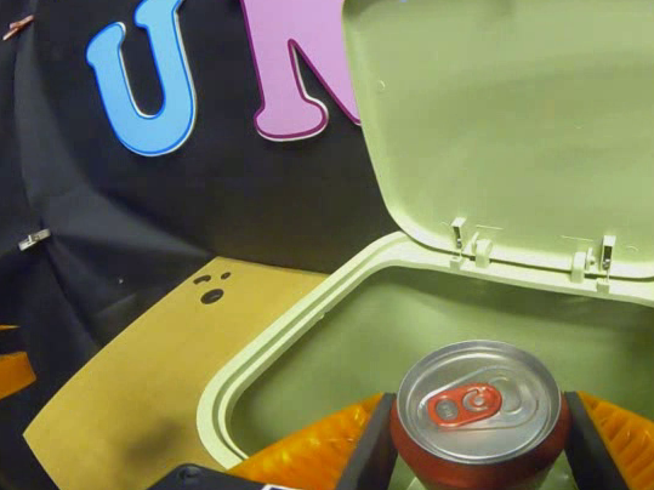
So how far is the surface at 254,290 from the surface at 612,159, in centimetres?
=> About 70.7 cm
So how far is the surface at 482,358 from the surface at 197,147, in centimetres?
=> About 56.8 cm
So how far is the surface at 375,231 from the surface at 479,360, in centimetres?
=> About 42.3 cm
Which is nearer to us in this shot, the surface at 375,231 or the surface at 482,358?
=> The surface at 482,358
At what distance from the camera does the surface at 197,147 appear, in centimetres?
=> About 57.6 cm
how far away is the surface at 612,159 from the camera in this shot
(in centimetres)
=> About 13.2 cm
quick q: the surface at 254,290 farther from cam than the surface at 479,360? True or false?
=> True
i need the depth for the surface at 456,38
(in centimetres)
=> About 15.0 cm
